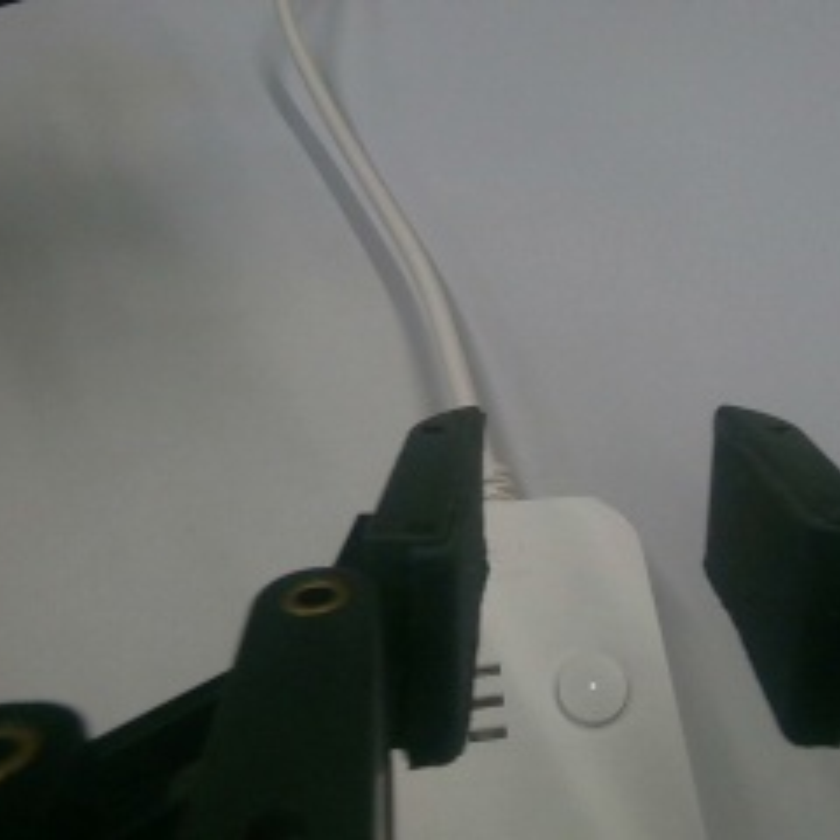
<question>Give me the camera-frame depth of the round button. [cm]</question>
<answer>16</answer>
